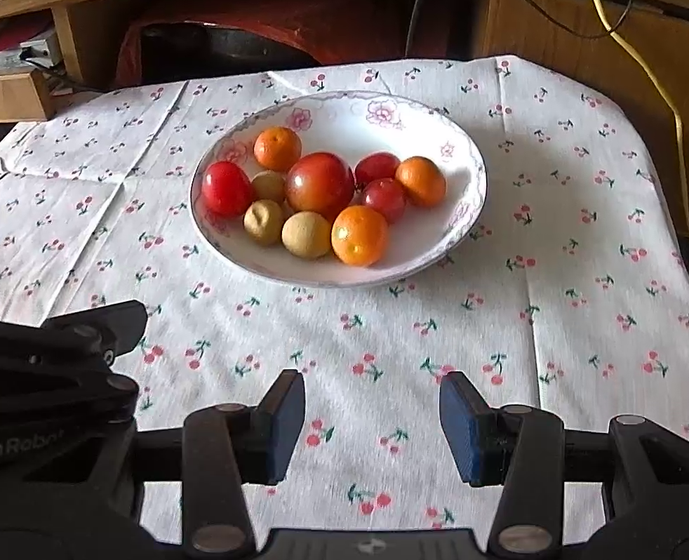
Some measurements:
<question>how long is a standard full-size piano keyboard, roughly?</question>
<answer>About 1.2 m across its 88 keys.</answer>
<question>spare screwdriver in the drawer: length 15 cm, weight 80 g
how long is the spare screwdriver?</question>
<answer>15 cm</answer>
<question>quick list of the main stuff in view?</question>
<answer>gripper, bowl, round fruit-like items, tablecloth, yellow cable</answer>
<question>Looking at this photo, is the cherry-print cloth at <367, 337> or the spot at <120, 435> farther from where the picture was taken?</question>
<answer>Farther: the cherry-print cloth at <367, 337></answer>
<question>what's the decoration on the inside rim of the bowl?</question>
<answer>It has pink flowers on a white background.</answer>
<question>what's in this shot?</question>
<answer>A robot gripper faces a table with a shallow bowl of red, orange and tan fruit-like items on it.</answer>
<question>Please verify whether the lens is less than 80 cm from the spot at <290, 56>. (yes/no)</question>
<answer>Yes</answer>
